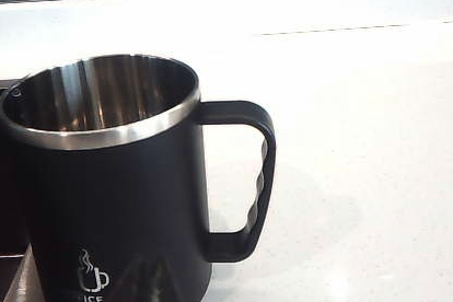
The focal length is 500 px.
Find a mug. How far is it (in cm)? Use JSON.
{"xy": [100, 106], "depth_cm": 25.3}
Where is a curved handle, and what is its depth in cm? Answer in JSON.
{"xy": [233, 246], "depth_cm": 24.2}
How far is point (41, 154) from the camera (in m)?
0.18
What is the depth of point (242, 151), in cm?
37.1
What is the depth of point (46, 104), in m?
0.24
